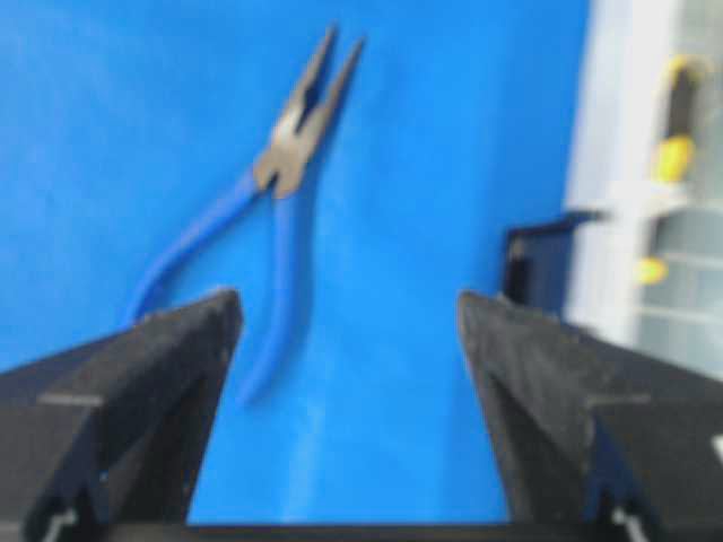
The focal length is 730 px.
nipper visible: yes
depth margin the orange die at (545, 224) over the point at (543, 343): not in this picture
